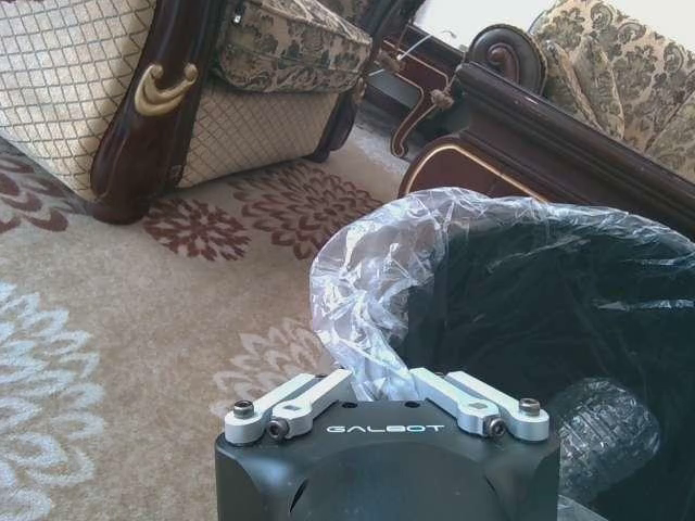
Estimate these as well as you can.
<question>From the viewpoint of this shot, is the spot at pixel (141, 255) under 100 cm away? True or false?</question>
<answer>true</answer>
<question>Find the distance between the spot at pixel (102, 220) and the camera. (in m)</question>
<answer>0.775 m</answer>
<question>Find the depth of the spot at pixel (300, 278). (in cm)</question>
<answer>90.6 cm</answer>
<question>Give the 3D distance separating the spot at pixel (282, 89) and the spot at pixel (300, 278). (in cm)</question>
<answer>40.3 cm</answer>
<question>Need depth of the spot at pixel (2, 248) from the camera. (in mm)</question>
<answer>637 mm</answer>
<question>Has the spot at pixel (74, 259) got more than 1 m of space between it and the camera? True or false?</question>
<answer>false</answer>
